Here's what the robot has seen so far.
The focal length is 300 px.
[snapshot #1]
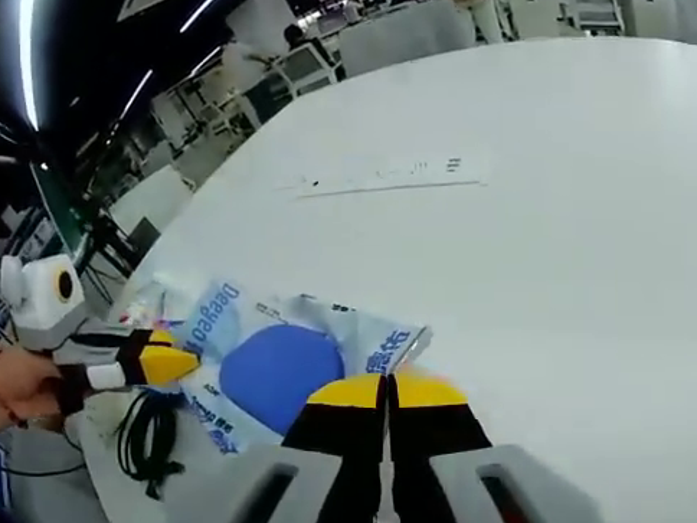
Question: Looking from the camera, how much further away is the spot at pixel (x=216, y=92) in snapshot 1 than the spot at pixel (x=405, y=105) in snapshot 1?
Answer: About 3.78 m.

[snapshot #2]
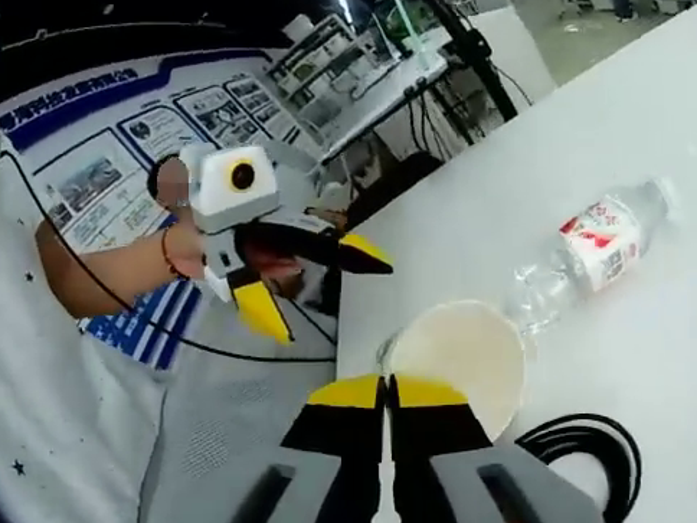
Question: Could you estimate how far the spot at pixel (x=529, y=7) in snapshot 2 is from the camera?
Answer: Roughly 2.89 m from the viewpoint.

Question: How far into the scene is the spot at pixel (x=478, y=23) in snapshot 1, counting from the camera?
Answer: Roughly 1.62 m from the viewpoint.

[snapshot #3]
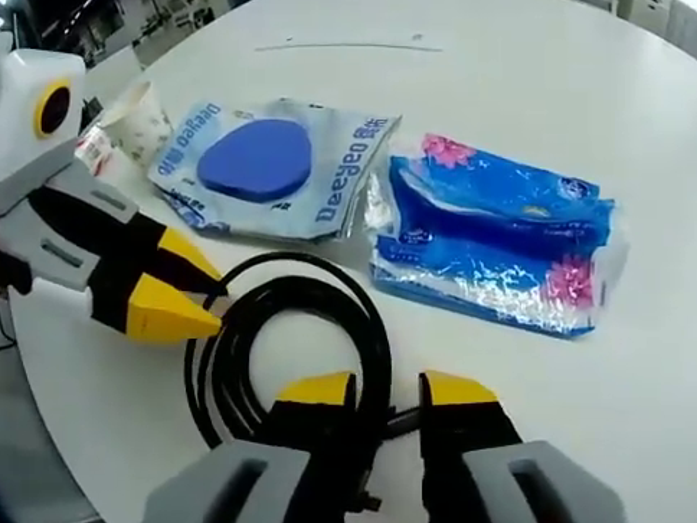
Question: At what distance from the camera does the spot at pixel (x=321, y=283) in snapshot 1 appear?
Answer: It's 0.29 m away.

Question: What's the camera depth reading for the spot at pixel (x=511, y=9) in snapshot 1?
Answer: Maybe 1.61 m.

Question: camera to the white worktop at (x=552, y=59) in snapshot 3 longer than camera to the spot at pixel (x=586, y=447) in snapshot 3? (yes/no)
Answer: Yes.

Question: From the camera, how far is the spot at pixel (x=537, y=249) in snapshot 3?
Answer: Its depth is about 0.14 m.

